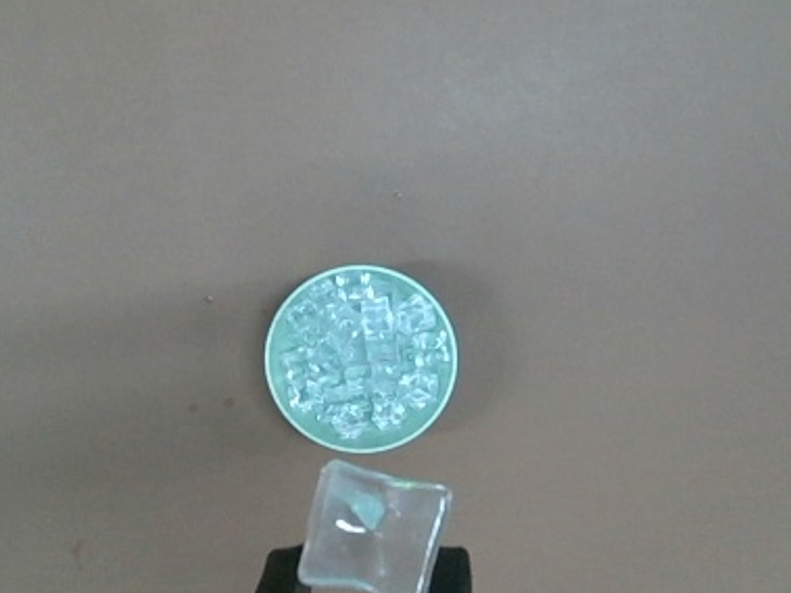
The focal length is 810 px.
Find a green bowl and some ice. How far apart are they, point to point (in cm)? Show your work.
Green bowl: pixel (293, 337), depth ≈ 57.3 cm
Ice: pixel (376, 525), depth ≈ 16.7 cm
Offset across the image ≈ 8.3 cm
Depth offset = 57.3 - 16.7 = 40.6 cm
Total distance = sqrt(offset across the image^2 + depth offset^2) = sqrt(8.3^2 + 40.6^2) = 41.4 cm
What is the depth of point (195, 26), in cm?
57.9
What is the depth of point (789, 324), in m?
0.623
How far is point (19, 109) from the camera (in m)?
0.585
